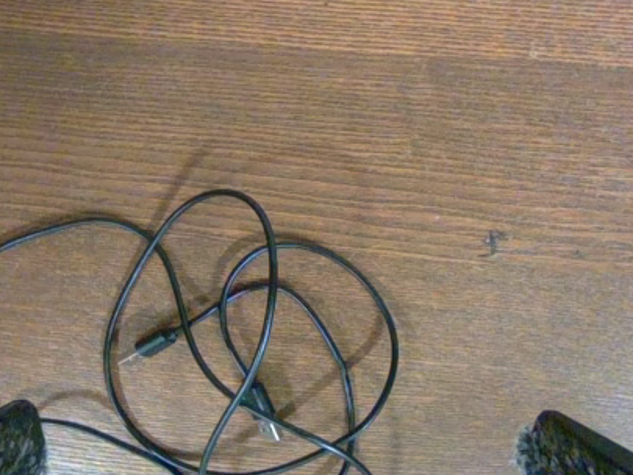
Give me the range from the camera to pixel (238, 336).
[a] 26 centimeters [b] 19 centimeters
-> a
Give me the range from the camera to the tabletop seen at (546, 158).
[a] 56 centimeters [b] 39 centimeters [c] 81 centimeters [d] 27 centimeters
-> d
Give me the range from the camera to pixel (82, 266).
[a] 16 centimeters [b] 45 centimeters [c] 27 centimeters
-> c
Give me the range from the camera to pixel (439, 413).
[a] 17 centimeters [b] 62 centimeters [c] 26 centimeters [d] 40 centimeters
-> c
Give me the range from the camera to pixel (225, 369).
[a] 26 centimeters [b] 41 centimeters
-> a
